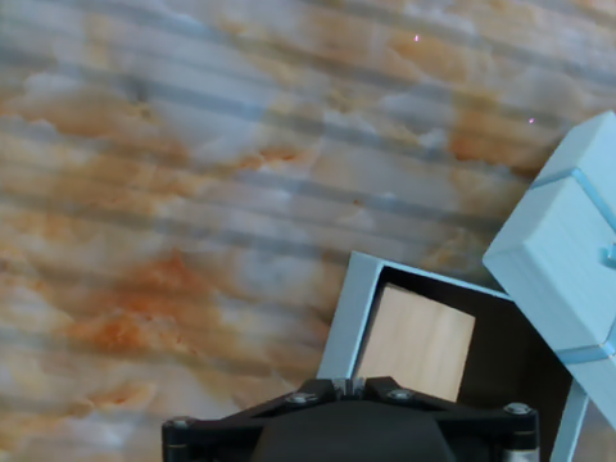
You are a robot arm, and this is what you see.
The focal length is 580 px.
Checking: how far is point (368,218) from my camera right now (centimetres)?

About 37.6 cm.

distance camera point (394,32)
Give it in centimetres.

About 37.3 cm.

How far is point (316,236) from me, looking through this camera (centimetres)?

About 37.2 cm.

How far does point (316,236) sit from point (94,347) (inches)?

About 5.9 in.

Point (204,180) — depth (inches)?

About 14.3 in.

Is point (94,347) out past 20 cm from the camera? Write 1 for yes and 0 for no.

1

